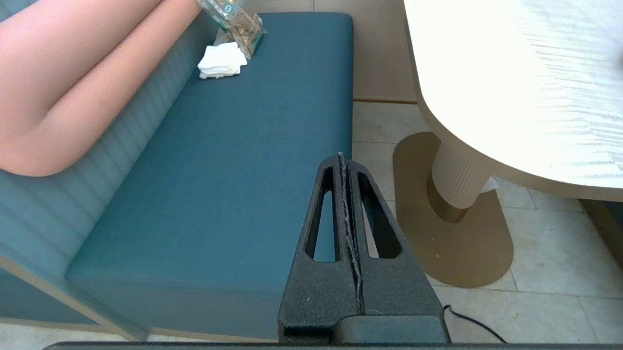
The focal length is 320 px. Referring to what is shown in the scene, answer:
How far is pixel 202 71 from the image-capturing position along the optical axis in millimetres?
993

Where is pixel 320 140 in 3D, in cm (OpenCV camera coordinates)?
(2.2, -10.1, 80.5)

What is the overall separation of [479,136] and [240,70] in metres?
0.86

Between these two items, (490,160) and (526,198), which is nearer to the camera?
(490,160)

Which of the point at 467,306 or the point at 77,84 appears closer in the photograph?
the point at 77,84

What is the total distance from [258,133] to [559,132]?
63.4 cm

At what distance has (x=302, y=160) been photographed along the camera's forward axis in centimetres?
75.8

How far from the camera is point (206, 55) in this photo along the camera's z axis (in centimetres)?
102.9

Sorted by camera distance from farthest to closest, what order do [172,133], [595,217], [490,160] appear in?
1. [595,217]
2. [172,133]
3. [490,160]

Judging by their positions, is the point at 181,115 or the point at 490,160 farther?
the point at 181,115

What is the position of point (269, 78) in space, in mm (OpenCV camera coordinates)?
(-134, -327, 1010)

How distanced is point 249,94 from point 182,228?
47.6 cm

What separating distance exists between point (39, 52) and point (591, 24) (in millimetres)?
924

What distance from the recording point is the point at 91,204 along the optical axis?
25.97 inches

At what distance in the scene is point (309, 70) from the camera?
103.6 cm

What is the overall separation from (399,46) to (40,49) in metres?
1.36

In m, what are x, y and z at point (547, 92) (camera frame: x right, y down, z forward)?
(0.316, -0.119, 0.420)

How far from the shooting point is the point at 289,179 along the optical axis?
72.2cm

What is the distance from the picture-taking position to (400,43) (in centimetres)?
146.0

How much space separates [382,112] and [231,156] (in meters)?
1.08

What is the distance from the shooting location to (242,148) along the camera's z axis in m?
0.79

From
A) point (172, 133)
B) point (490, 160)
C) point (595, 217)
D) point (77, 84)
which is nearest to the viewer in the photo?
point (490, 160)

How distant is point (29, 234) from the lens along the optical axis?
1.797 ft
